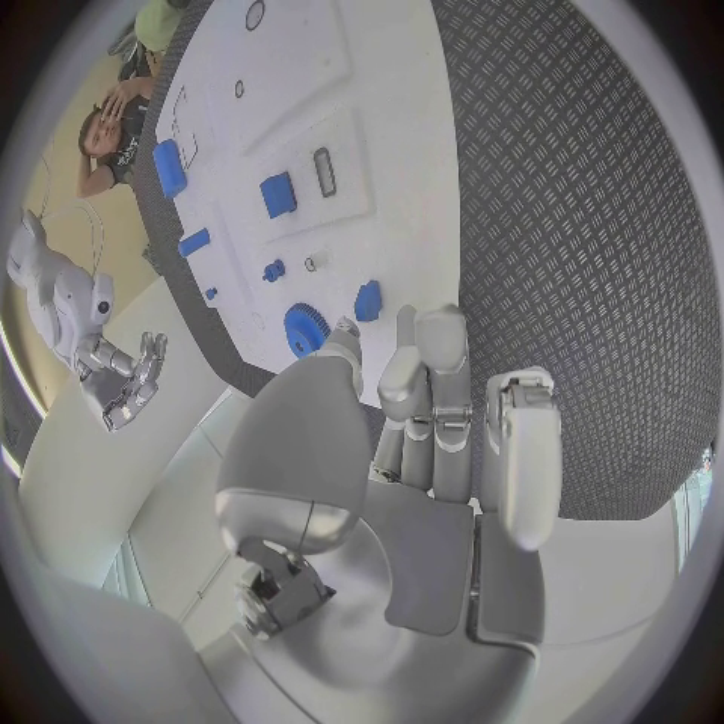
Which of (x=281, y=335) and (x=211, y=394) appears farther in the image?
(x=211, y=394)

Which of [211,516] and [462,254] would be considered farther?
[211,516]

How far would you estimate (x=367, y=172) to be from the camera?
98 millimetres

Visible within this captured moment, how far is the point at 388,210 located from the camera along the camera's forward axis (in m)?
0.11

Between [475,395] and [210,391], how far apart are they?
1.60 m

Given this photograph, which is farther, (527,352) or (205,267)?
(205,267)

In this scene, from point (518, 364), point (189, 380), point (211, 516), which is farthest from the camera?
point (189, 380)

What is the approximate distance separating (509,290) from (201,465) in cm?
157.0

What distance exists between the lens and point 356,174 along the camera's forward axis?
0.10 metres

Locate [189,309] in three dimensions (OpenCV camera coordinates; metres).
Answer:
(-0.471, -0.118, 0.417)

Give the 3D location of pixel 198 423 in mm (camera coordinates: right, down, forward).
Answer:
(-1205, 334, 1157)

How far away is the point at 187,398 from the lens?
3.486ft

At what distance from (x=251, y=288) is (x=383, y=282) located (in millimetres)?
174

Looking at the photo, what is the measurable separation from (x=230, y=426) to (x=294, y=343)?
1.39m

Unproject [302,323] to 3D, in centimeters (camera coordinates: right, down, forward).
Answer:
(-6.1, -3.2, 19.0)

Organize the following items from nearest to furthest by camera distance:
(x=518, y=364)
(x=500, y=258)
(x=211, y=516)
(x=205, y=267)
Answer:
(x=500, y=258) → (x=518, y=364) → (x=205, y=267) → (x=211, y=516)

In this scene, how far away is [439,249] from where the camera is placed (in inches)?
4.24

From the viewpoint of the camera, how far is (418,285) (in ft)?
0.42

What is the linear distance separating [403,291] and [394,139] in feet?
0.25

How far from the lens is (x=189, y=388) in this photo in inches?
41.83

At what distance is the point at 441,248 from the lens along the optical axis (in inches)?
4.21

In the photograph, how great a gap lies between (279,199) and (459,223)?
11.2cm

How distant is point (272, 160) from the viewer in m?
0.11
